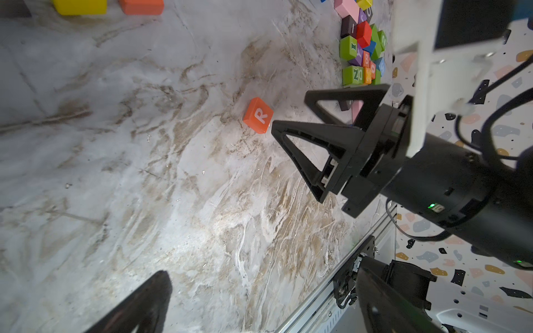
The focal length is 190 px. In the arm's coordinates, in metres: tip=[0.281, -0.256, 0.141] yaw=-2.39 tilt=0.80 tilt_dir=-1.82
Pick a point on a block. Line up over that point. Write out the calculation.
Block: pixel (258, 117)
Spot straight below the gripper: (182, 218)
Gap right in the picture ≈ 0.086 m
Gap up in the picture ≈ 0.103 m
Picture right, in the arm's axes = (cos(yaw), sin(yaw)) = (cos(-2.39), sin(-2.39)) = (-0.731, -0.683)
Picture up, in the arm's axes = (-sin(yaw), cos(yaw)) = (0.683, -0.731)
Move = gap right × picture right + gap up × picture up = 0.086 × (-0.731, -0.683) + 0.103 × (0.683, -0.731) = (0.007, -0.134) m
Target = tip + move = (0.281, -0.256) + (0.007, -0.134) = (0.288, -0.390) m
Length of the move = √(0.007² + (-0.134)²) = 0.134 m
Already lined up (within 0.02 m)? 0.134 ≥ 0.02, so no
